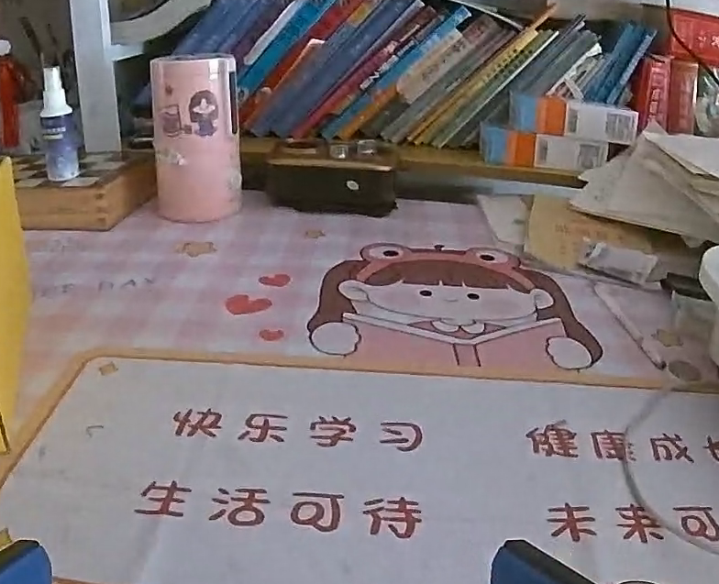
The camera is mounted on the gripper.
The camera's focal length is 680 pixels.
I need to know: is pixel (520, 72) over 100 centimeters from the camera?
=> no
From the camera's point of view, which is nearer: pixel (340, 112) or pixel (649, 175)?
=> pixel (649, 175)
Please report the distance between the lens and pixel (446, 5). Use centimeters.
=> 73.9
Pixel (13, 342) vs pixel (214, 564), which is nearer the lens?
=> pixel (214, 564)
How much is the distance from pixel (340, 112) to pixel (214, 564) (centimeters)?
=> 62.6
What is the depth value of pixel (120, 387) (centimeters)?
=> 38.9
